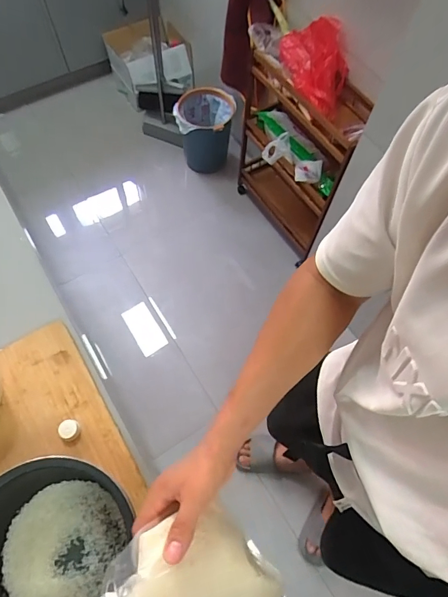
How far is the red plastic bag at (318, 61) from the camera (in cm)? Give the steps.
Edges: (325, 16), (326, 117)
Physical size ≈ 30.7 cm
Size in the image = sqrt((326 - 325)^2 + (117 - 16)^2) = 101 px
Focal length ≈ 400 px
Depth = focal length * physical size / size in the image = 400 * 30.7 / 101 = 121.6 cm
